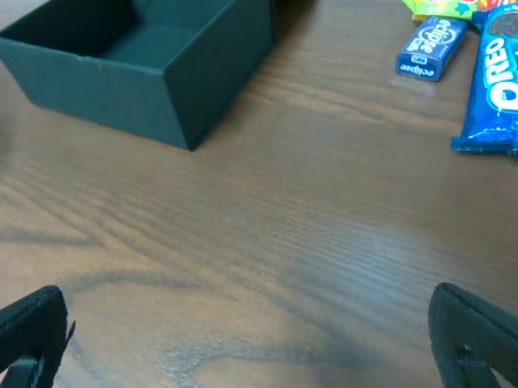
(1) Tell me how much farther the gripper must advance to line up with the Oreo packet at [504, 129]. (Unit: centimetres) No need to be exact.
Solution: Around 17 centimetres forward.
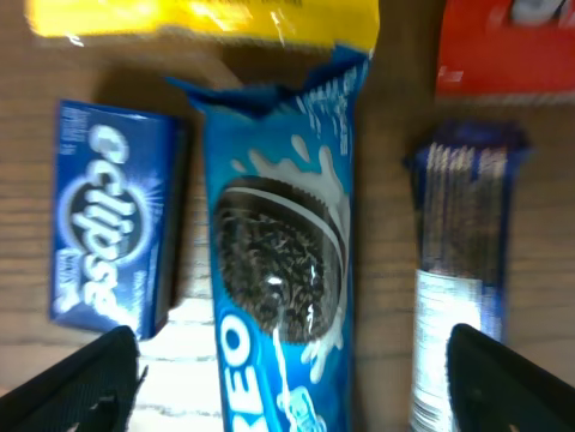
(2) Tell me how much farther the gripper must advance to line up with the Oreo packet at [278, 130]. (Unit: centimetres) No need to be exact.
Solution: Around 3 centimetres forward.
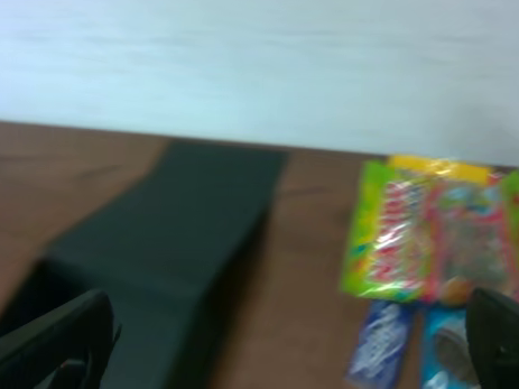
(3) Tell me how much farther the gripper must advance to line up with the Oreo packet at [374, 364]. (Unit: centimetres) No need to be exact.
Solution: Around 15 centimetres forward.
